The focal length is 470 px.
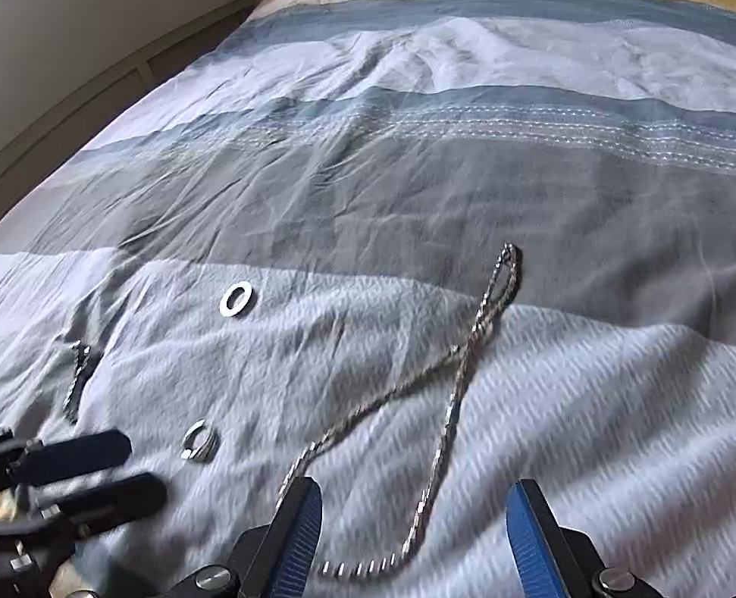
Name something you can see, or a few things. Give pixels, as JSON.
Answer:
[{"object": "necklace", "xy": [448, 418]}]

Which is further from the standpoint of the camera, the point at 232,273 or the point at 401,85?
the point at 401,85

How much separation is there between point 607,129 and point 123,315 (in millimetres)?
372

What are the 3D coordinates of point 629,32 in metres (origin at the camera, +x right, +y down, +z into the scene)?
(0.334, -0.379, 0.487)

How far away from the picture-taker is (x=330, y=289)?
24.7 cm

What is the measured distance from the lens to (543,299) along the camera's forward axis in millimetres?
206

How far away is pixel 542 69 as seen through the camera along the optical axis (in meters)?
0.41

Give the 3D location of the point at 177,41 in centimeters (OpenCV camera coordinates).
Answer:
(-74.3, -101.3, 150.2)

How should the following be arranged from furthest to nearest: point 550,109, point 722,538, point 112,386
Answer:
point 550,109 → point 112,386 → point 722,538

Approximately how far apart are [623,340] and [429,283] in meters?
0.10

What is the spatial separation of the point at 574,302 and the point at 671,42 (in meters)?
0.51

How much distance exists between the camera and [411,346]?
20.7 cm

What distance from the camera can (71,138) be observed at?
48.91 inches

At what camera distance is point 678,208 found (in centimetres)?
22.5

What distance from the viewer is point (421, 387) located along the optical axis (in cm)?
19.2

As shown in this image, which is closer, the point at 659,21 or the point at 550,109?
the point at 550,109

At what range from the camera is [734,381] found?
14.7 cm

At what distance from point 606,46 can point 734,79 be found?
15.9 centimetres
